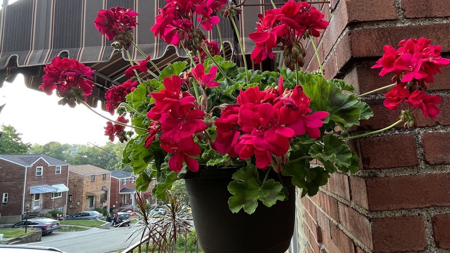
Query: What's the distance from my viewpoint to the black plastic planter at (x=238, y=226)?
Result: Roughly 100.3 cm from the viewpoint.
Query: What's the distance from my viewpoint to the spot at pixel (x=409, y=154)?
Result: Roughly 96.9 cm from the viewpoint.
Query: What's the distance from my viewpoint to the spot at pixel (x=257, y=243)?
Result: Roughly 101.4 cm from the viewpoint.
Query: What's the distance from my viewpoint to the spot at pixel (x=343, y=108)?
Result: Roughly 93.2 cm from the viewpoint.
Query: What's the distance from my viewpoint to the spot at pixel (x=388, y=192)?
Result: Roughly 95.9 cm from the viewpoint.
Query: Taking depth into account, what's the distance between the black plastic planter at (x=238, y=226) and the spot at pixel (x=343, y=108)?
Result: They're about 38.5 cm apart.
